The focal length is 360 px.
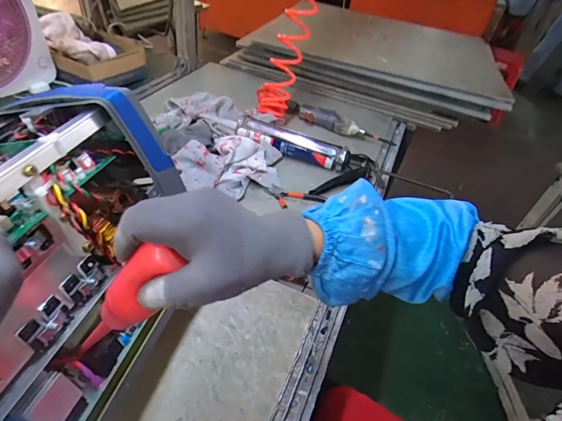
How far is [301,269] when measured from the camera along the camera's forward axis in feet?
0.911

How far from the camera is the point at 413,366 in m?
1.290

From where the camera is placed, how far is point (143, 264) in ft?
0.842

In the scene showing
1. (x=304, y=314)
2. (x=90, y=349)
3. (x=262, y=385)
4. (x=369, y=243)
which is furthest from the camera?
(x=304, y=314)

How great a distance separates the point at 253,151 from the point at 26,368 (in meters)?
0.551

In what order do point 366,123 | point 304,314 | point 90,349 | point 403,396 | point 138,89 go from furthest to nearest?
point 403,396, point 366,123, point 138,89, point 304,314, point 90,349

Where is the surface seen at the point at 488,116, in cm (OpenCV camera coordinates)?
(58.5, -26.7, 100.4)

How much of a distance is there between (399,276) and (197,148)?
0.484 metres

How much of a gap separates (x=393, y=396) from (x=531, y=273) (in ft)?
3.892

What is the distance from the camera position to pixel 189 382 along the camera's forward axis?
418 mm

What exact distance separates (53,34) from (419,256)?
1.154 m

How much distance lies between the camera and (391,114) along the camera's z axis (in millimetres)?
1085

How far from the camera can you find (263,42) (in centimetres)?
105.4

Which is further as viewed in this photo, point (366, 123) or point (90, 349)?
point (366, 123)

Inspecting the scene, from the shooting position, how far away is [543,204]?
3.463 feet

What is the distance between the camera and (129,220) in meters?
0.248

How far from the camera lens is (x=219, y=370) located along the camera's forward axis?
1.433ft

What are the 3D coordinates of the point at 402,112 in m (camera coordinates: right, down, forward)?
(0.365, -0.296, 1.069)

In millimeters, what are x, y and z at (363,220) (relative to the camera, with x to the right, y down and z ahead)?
(68, 9, 290)

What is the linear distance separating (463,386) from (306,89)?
3.829 feet

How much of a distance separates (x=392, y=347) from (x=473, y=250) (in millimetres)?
1121

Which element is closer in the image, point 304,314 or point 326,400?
point 304,314

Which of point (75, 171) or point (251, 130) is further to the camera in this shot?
point (251, 130)
